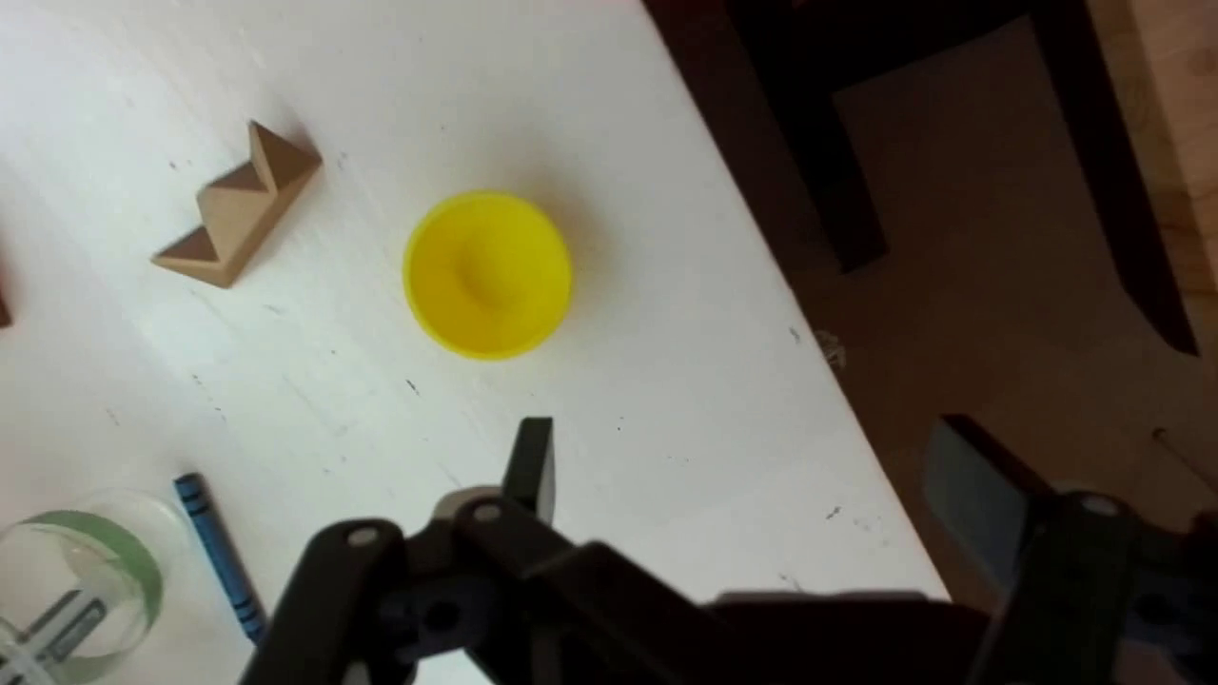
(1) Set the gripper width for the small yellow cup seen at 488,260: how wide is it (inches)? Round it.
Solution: About 2 inches, judging by the image.
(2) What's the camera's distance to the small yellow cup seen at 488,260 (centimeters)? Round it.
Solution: Around 27 centimeters.
